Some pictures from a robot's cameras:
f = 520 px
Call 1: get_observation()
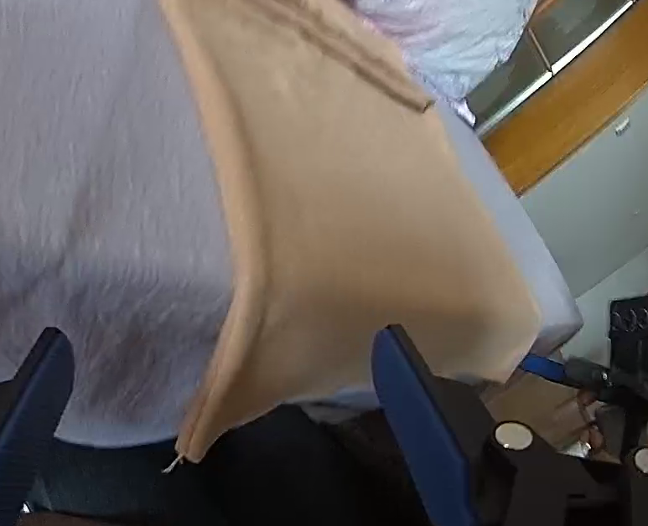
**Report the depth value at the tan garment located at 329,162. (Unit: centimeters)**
25.0

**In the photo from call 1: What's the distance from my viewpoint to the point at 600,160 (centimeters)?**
213.3

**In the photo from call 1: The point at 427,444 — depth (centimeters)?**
9.1

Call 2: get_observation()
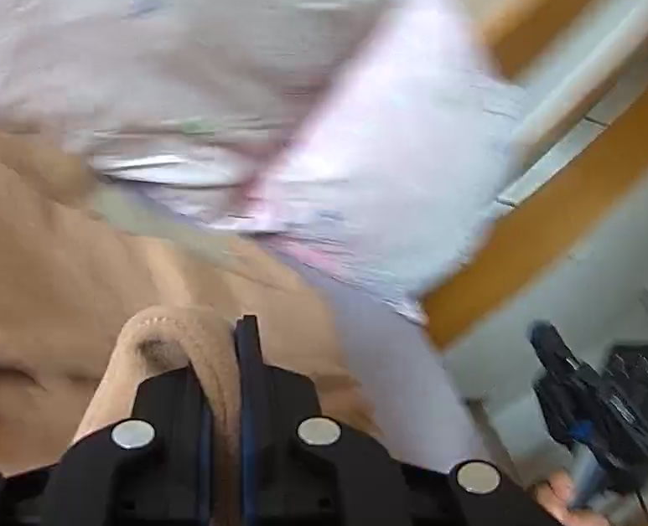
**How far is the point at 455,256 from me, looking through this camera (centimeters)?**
77.0

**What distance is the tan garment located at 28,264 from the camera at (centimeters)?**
23.5

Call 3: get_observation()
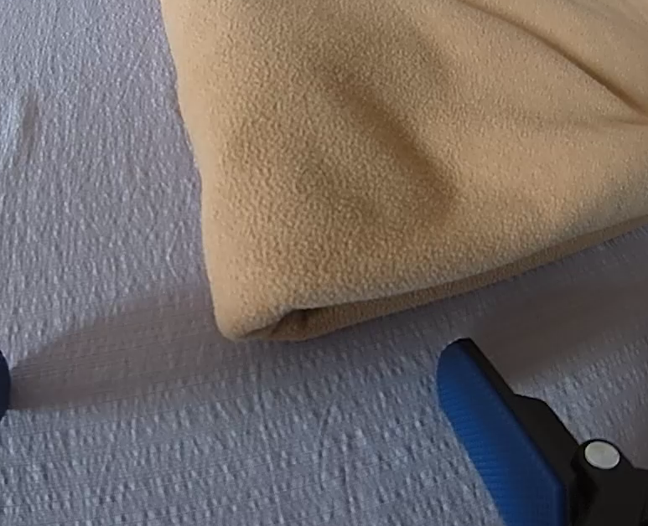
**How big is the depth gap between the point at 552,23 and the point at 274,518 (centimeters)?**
3.4

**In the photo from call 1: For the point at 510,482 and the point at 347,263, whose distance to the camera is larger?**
point at 347,263

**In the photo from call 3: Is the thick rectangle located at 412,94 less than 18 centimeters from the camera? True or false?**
true

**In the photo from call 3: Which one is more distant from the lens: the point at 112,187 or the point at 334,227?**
point at 112,187

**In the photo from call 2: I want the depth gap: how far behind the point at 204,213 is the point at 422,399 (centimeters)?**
21.6

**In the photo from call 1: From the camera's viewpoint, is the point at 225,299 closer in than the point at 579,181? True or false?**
true

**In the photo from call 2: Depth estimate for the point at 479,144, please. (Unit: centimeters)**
65.5

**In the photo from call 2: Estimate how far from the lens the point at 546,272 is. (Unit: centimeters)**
193.2

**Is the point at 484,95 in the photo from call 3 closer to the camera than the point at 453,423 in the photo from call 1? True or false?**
false

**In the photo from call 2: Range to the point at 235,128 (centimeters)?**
42.2

